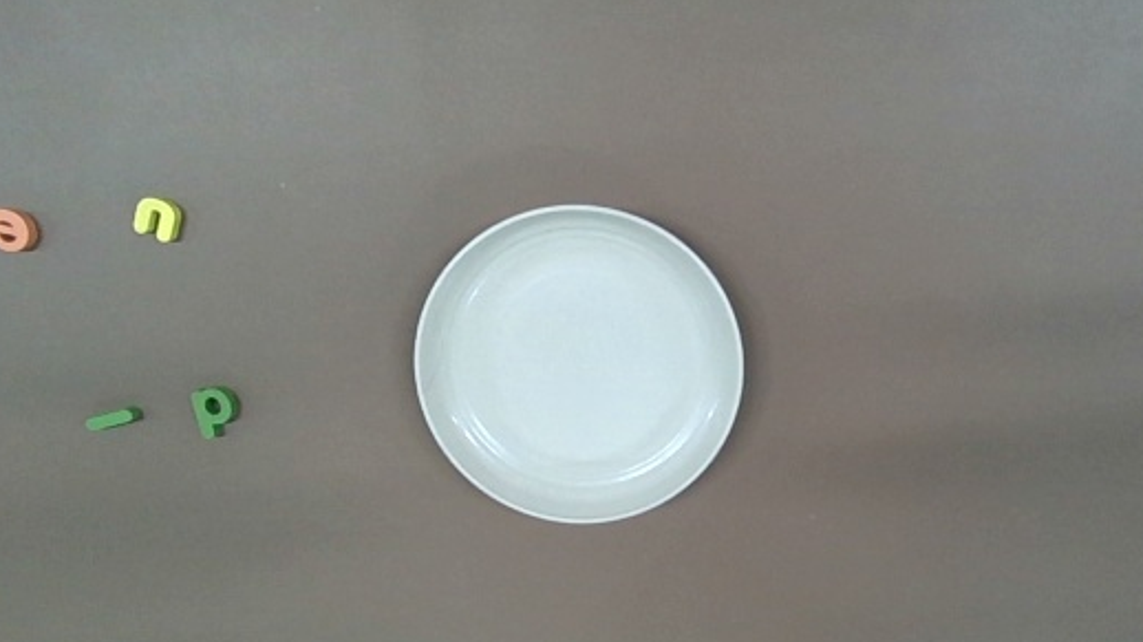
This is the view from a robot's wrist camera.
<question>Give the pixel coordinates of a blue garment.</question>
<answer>not found</answer>
<question>Hey, how wide's the beige plate, in millimeters? Spell it out.</question>
<answer>two hundred millimetres</answer>
